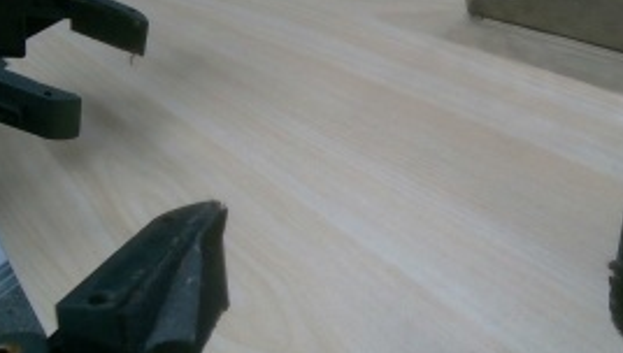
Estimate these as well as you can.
[INFO] depth excess of the spot at (563, 203) over the spot at (68, 330): 11.2cm
[INFO] depth to the spot at (161, 265): 7.6cm
[INFO] range to the spot at (238, 98): 30.1cm
[INFO] the spot at (308, 207) to the spot at (68, 330) dist: 15.6cm
[INFO] the spot at (566, 307) depth (from camera): 15.1cm
[INFO] the spot at (468, 221) distance from lens: 18.8cm
[INFO] the spot at (308, 207) camera depth: 22.0cm
